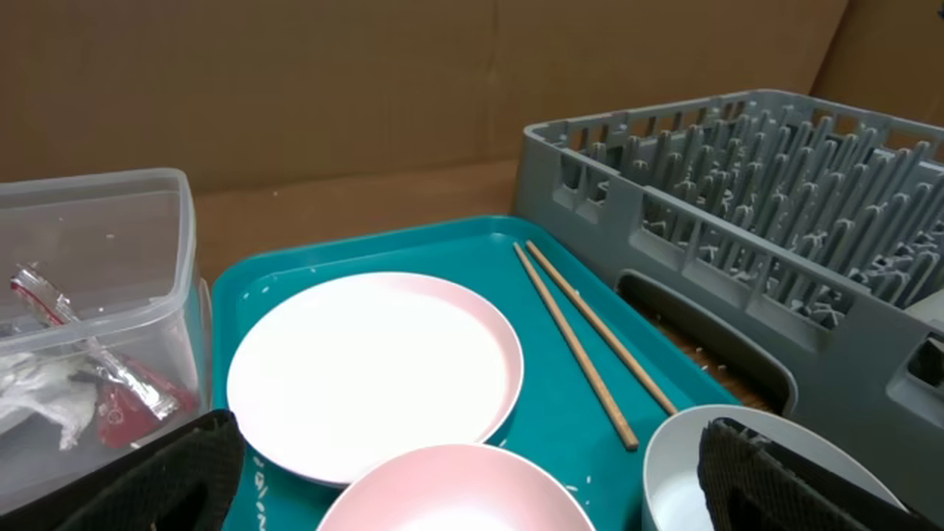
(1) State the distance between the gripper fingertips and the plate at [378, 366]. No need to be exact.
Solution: About 10 in straight-line.
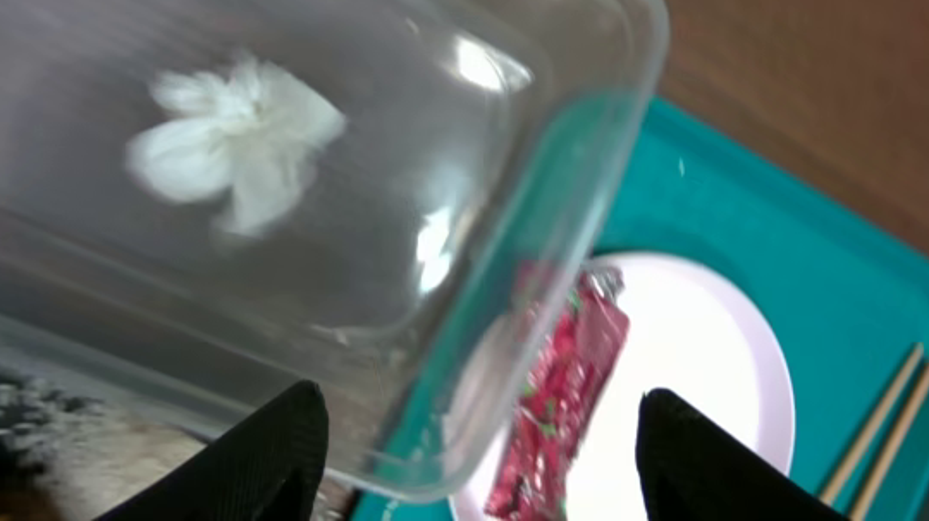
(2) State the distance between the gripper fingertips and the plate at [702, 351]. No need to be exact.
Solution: About 9 in straight-line.
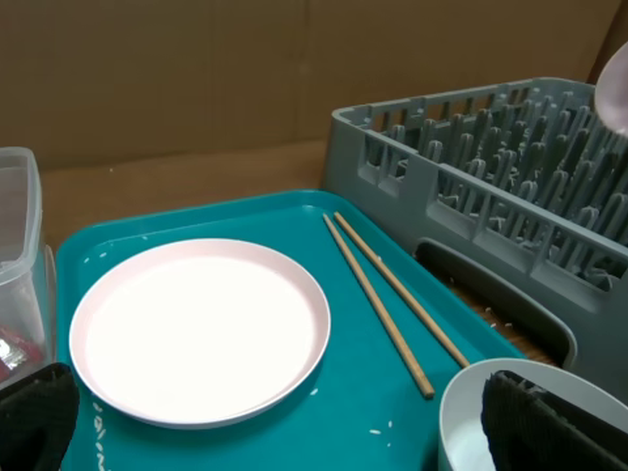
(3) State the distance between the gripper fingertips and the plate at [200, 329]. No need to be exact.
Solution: About 9 in straight-line.
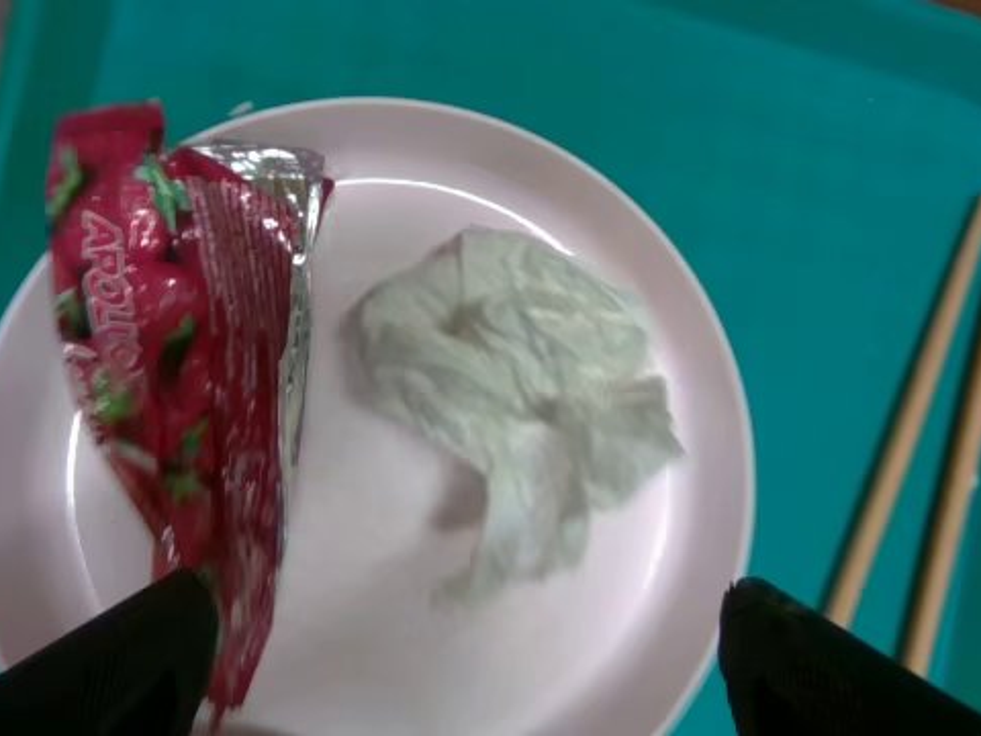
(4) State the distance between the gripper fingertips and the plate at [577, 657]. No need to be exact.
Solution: About 4 in straight-line.
